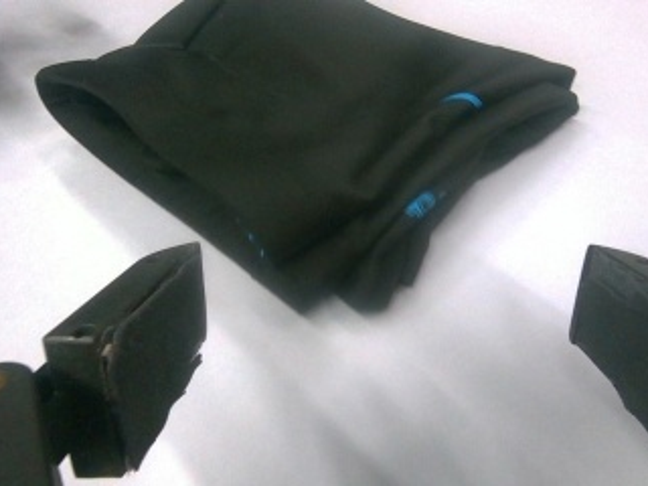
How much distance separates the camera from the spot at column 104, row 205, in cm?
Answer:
20.7 cm
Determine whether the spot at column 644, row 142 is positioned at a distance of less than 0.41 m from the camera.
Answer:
yes
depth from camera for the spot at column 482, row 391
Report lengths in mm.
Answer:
130 mm
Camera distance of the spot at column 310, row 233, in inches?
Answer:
5.6 in
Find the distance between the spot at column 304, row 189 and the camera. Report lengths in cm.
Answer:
14.9 cm
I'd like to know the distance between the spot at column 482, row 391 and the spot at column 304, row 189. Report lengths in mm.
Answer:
85 mm
